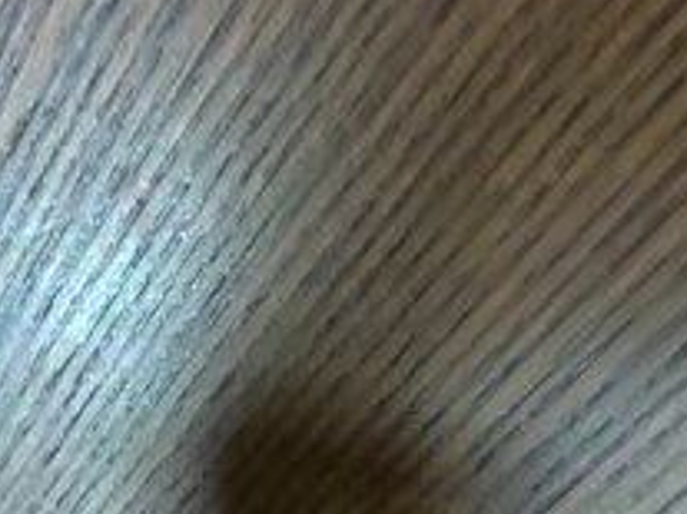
the spot at pixel x=562, y=127 observed depth: 8.3 centimetres.
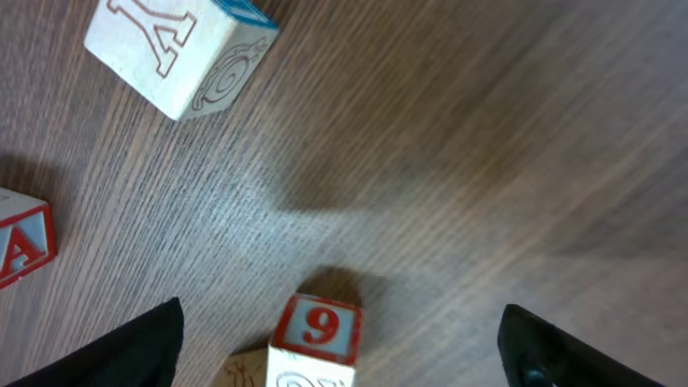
the spot at pixel x=409, y=142 observed depth: 11.0 centimetres.
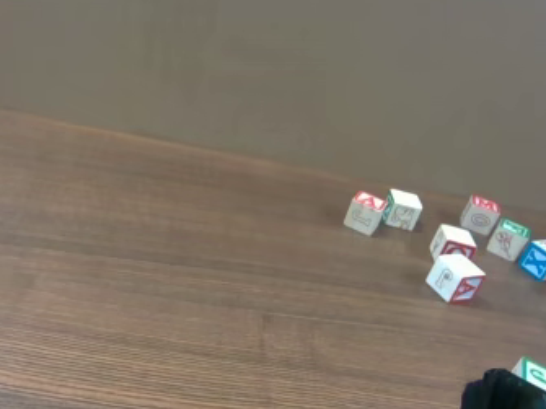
the spot at pixel x=132, y=277 observed depth: 38.1 centimetres.
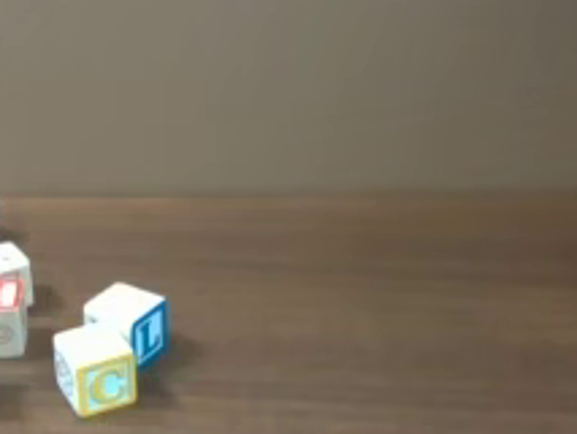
the spot at pixel x=36, y=394 observed depth: 40.9 centimetres.
